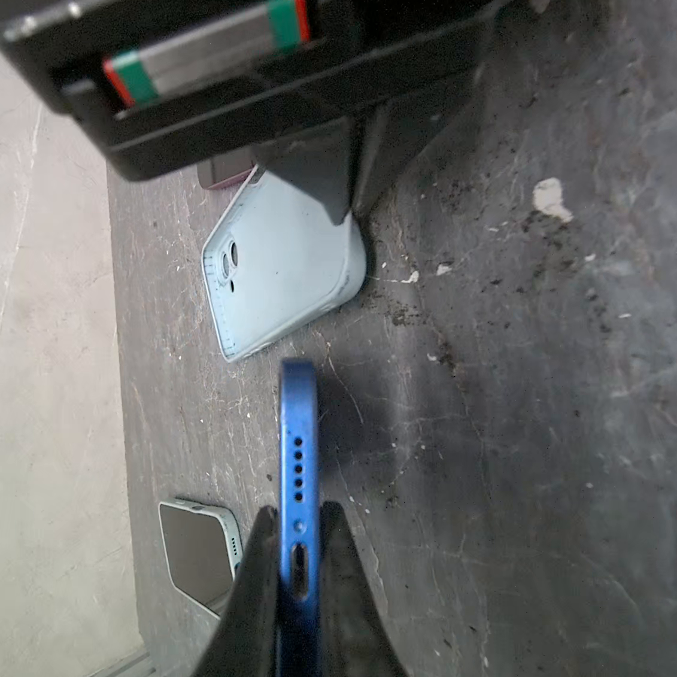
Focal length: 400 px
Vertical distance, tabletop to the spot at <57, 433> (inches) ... 2.7
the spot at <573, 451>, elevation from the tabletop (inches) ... 0.0
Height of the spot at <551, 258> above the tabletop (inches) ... 0.0
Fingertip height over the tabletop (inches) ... 2.9
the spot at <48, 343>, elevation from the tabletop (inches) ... 2.8
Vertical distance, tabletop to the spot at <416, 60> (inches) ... 2.7
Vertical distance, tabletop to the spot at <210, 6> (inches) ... 4.0
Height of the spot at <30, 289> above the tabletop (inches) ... 3.4
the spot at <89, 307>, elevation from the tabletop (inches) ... 1.0
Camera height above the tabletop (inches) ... 5.0
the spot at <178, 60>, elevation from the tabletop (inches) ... 4.1
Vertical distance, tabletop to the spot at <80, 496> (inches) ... 2.0
